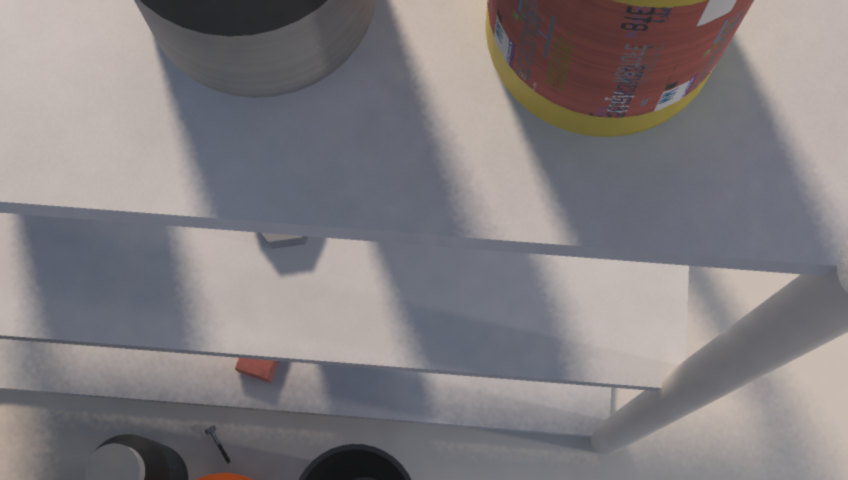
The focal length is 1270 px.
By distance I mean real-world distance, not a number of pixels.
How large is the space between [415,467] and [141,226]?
0.979 ft

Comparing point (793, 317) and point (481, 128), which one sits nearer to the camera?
point (481, 128)

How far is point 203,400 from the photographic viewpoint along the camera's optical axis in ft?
2.609

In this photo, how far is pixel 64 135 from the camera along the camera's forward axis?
0.318m

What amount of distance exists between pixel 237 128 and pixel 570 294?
0.269m

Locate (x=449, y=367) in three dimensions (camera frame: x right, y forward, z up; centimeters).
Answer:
(1.1, 55.1, -5.5)

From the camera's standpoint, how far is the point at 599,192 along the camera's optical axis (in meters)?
0.314

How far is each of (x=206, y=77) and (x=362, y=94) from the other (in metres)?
0.039

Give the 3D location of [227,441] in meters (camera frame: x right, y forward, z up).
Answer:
(-0.124, 0.801, -0.127)

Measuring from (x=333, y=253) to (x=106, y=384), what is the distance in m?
0.296

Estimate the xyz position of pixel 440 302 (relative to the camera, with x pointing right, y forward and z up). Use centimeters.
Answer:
(0.7, 55.8, -2.7)

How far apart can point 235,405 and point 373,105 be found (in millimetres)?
505

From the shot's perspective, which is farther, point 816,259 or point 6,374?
point 6,374

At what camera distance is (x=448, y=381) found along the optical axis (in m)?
0.797

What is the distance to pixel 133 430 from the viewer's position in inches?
31.62

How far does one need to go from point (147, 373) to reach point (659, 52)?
0.593 m

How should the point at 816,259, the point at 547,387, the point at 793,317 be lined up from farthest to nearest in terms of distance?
the point at 547,387
the point at 793,317
the point at 816,259

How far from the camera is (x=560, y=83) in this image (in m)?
0.290

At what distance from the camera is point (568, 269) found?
0.561 metres

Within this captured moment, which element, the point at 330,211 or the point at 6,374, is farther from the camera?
the point at 6,374

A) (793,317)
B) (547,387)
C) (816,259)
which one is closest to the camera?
(816,259)

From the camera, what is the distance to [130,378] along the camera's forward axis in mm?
799

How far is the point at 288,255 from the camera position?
1.849 ft
